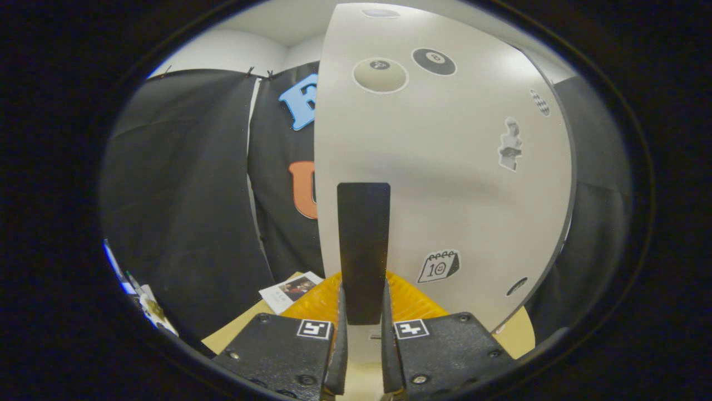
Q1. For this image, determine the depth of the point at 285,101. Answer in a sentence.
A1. In camera coordinates, the point at 285,101 has a depth of 32.9 in.

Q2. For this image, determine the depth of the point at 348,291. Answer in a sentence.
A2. In camera coordinates, the point at 348,291 has a depth of 4.2 in.

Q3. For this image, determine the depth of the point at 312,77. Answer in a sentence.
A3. In camera coordinates, the point at 312,77 has a depth of 30.4 in.

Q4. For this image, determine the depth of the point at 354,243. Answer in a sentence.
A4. In camera coordinates, the point at 354,243 has a depth of 4.0 in.

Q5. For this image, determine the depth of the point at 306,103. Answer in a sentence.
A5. In camera coordinates, the point at 306,103 has a depth of 31.9 in.

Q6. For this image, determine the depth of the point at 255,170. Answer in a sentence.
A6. In camera coordinates, the point at 255,170 has a depth of 36.7 in.

